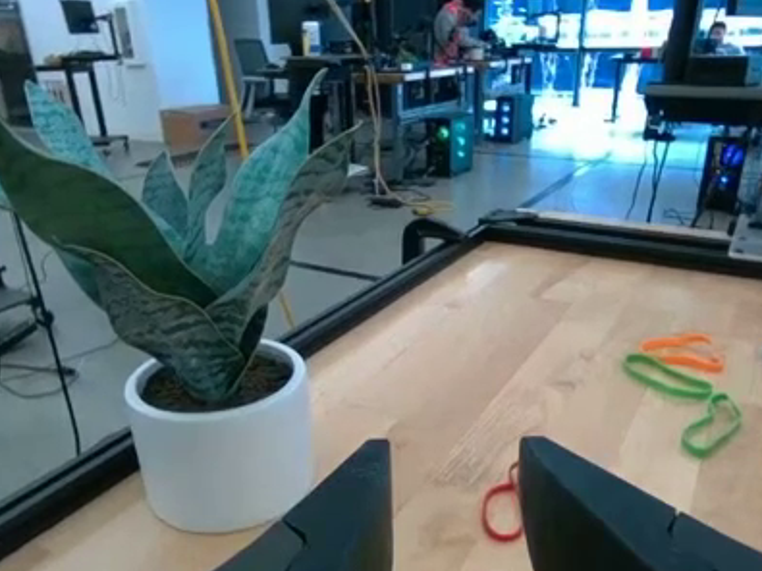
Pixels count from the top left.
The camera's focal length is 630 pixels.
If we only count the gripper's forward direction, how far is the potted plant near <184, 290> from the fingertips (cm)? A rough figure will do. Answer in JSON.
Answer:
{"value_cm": 18}
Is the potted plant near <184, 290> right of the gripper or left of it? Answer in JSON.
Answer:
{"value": "left"}
